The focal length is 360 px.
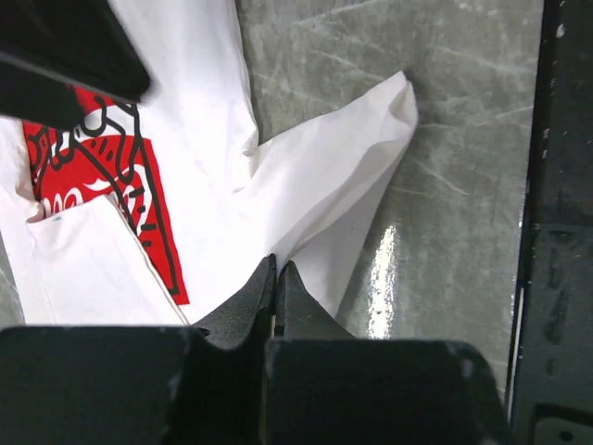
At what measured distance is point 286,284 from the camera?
0.112 metres

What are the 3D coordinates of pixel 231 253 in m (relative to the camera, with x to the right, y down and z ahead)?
(-0.053, 0.024, 0.302)

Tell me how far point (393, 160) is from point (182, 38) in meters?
0.202

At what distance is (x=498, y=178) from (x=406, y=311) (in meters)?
0.103

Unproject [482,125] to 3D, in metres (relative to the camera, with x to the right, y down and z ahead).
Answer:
(0.110, -0.058, 0.211)

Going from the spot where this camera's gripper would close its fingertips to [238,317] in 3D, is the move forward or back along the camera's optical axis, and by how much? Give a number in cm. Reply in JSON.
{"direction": "back", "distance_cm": 6.4}

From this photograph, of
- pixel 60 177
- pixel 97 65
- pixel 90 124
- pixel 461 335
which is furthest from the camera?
pixel 60 177

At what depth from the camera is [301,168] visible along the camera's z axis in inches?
10.37

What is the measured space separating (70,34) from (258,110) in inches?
6.56

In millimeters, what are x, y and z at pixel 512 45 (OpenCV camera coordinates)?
(121, -100, 200)

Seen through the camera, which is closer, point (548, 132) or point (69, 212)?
point (548, 132)

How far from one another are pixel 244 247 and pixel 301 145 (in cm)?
9.5

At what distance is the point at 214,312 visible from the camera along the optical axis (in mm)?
91

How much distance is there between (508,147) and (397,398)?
8.63 inches

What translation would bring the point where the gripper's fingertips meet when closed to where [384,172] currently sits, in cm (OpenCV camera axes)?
(6.2, -5.0, 7.8)

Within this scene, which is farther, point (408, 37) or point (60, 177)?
point (60, 177)

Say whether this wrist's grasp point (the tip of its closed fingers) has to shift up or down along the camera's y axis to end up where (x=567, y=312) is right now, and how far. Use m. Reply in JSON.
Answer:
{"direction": "down", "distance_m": 0.033}

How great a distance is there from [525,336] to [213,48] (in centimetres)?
29.6

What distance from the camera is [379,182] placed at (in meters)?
0.230

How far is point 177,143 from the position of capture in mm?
311

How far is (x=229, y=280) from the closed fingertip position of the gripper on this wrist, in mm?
168

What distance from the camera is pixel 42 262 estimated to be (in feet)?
1.352

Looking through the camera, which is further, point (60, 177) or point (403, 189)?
point (60, 177)

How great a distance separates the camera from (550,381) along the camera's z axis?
21.4 centimetres

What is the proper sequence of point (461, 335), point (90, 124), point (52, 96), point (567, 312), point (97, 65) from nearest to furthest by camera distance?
point (97, 65) → point (52, 96) → point (567, 312) → point (461, 335) → point (90, 124)

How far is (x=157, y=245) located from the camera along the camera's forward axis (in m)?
0.338

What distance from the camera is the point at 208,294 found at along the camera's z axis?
1.047ft
